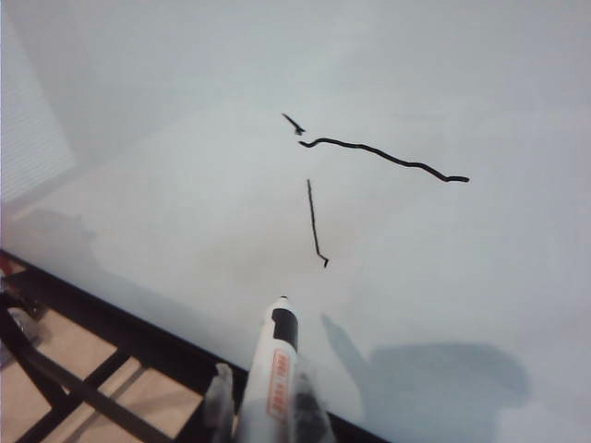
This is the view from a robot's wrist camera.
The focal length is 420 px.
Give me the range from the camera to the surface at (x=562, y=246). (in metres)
0.162 metres

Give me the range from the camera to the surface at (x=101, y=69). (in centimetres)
26.9 centimetres

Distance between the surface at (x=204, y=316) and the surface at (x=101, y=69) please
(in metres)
0.210 metres

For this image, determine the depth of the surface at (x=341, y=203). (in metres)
0.212 metres

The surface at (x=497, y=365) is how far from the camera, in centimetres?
21.1 centimetres

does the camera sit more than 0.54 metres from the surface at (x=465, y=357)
No

